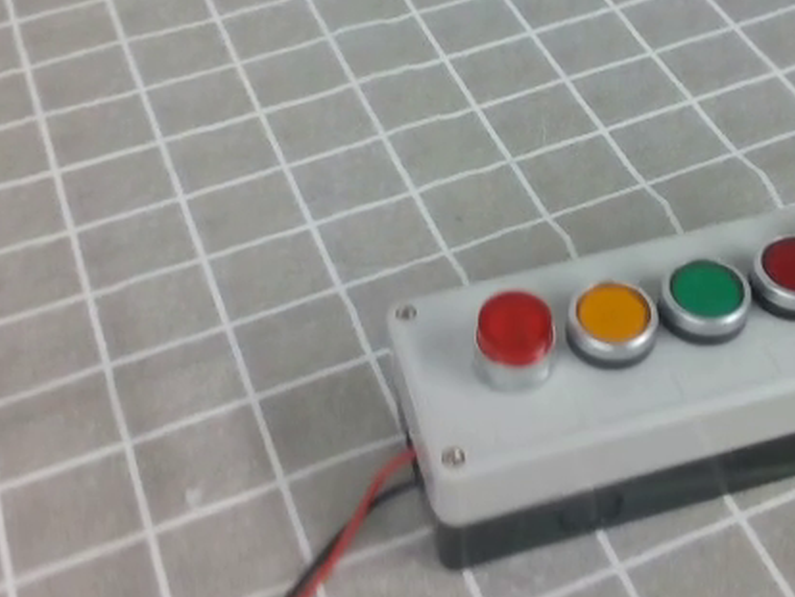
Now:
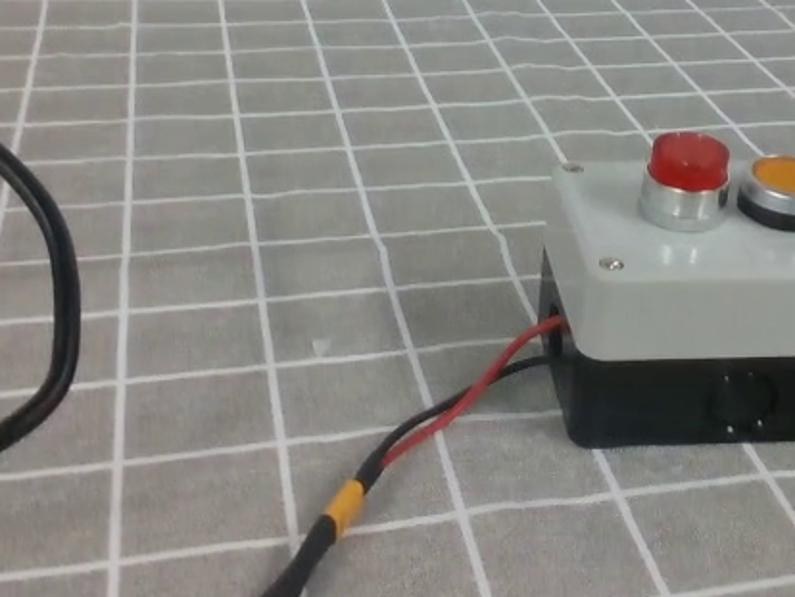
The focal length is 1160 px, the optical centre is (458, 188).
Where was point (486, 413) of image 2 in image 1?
[362, 549]
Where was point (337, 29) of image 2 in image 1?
[139, 4]
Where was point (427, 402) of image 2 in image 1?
[305, 551]
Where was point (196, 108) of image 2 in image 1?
[11, 167]
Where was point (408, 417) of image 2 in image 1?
[290, 579]
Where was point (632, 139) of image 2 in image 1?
[467, 120]
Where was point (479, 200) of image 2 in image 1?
[323, 250]
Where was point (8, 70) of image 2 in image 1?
out of view
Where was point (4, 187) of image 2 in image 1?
out of view
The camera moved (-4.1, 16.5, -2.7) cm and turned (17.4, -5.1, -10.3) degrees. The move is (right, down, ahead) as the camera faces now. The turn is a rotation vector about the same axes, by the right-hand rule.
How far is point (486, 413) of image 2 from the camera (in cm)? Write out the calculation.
Same point in image 1: (362, 549)
Lens distortion: small
Without the rotation = (362, 549) rotated by (-17.4, 5.1, 10.3) degrees = (351, 966)
Parallax in y = 966 − 413 = 553 px
Pixels from centre = 966 − 188 = 778 px
Depth = (focal length × move down − pixels from centre × move ahead) ÷ parallax = (1160 × 16.5 − 778 × (-2.7)) ÷ 553 = (19140 − (-2100.6)) ÷ 553 = 21240.6 ÷ 553 = 38.4 cm
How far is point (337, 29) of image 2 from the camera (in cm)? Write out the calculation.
Same point in image 1: (139, 4)
Lens distortion: small
Without the rotation = (139, 4) rotated by (-17.4, 5.1, 10.3) degrees = (255, 314)
Parallax in y = 314 − 29 = 285 px
Pixels from centre = 314 − 188 = 126 px
Depth = (focal length × move down − pixels from centre × move ahead) ÷ parallax = (1160 × 16.5 − 126 × (-2.7)) ÷ 285 = (19140 − (-340.2)) ÷ 285 = 19480.2 ÷ 285 = 68.4 cm
